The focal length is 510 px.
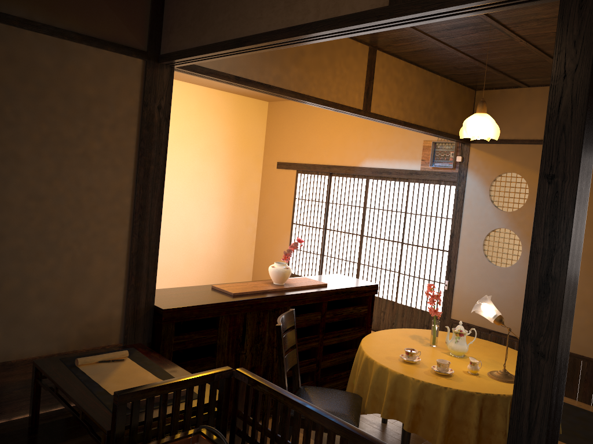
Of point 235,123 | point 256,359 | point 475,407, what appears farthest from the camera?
point 235,123

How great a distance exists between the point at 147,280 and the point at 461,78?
150 inches

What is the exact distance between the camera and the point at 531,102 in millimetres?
5311

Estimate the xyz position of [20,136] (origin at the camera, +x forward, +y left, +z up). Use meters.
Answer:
(2.58, 1.39, 0.36)

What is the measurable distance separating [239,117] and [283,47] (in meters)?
5.58

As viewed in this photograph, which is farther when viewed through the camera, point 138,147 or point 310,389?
point 310,389

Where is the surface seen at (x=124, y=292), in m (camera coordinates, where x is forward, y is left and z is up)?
(3.06, 1.02, -0.51)

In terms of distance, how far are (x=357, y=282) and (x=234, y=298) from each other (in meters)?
1.43

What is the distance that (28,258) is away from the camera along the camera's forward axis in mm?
2665

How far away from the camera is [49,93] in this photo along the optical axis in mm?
2653

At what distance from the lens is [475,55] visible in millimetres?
4394

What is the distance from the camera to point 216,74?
10.9ft

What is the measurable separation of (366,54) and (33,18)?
265 cm

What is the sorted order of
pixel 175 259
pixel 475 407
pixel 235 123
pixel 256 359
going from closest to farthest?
pixel 475 407 < pixel 256 359 < pixel 175 259 < pixel 235 123

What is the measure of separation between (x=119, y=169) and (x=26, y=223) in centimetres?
57

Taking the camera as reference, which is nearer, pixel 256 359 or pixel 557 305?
pixel 557 305

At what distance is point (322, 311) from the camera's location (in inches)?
164

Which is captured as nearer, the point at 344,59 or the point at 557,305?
the point at 557,305

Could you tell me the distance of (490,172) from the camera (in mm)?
5595

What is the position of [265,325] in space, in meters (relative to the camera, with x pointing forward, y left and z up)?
(3.75, 0.23, -0.86)

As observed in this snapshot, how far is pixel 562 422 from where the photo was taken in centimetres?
437

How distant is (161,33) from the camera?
304 cm

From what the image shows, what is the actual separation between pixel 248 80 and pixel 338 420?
7.73 ft
